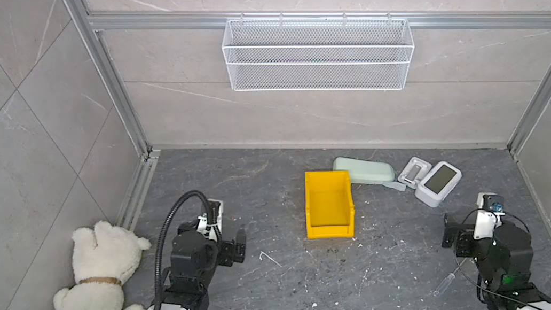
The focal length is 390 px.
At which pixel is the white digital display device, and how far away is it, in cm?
(442, 180), 109.4 cm
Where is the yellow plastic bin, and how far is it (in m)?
(330, 212), 1.112 m
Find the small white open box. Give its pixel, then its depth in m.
(411, 175), 1.144 m
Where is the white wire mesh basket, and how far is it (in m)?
(253, 61), 1.024 m
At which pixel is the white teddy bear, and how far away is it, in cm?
(106, 254), 89.2 cm
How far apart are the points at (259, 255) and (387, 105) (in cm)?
57.1
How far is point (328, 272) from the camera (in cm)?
96.0
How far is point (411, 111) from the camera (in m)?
1.18
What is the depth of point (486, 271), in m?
0.72
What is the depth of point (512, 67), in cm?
105.7
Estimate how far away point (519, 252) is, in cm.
63.9
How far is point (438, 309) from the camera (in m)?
0.91
